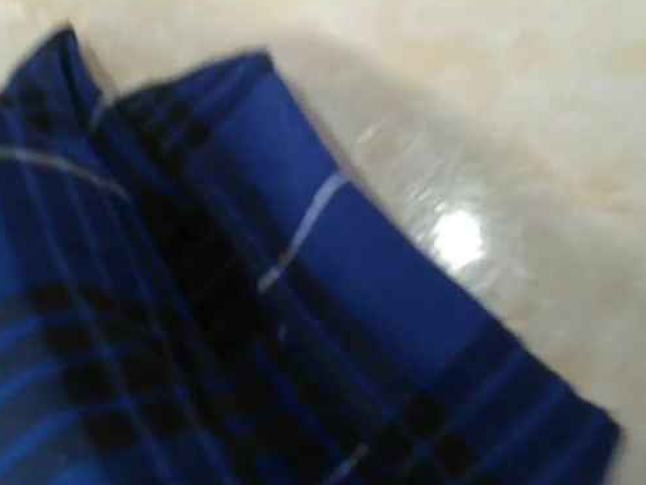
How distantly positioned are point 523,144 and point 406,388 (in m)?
0.072

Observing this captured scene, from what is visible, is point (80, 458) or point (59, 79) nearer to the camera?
point (80, 458)

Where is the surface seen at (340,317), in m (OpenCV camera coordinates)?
(0.004, 0.016, 0.141)

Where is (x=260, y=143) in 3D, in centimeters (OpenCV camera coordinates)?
(-1.5, -2.4, 16.1)

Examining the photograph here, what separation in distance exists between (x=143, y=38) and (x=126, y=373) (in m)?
0.141

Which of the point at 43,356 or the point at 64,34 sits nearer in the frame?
the point at 43,356

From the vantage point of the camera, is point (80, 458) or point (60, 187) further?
point (60, 187)

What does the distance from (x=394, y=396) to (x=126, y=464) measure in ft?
0.187

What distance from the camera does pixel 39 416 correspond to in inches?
4.08

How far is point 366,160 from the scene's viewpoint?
0.589 feet

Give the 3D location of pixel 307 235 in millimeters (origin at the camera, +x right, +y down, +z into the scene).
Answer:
(-3, -1, 145)

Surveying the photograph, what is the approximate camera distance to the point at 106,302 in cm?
12.2

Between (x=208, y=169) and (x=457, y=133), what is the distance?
6.5 centimetres

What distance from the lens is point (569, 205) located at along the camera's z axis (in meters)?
0.159

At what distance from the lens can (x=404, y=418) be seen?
13.3cm

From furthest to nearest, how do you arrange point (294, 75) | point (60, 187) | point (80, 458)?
point (294, 75) > point (60, 187) > point (80, 458)

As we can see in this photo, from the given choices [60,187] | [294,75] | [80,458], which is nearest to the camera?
[80,458]

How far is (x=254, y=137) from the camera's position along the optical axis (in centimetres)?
16.2

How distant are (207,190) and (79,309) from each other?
0.194 feet

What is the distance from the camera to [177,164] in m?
0.174

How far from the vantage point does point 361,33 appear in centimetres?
18.8

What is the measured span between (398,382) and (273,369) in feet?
0.128

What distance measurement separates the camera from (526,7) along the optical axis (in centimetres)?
17.2
